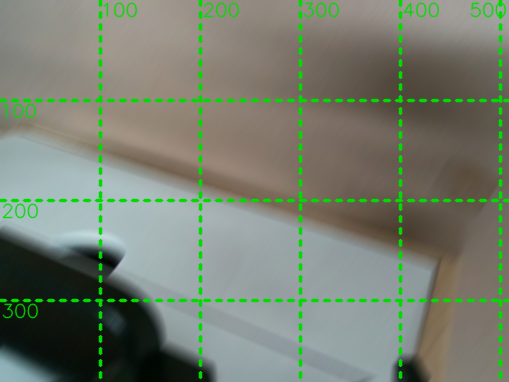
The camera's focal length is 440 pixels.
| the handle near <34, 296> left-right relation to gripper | Left. |
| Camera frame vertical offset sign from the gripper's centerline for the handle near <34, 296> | Up. |
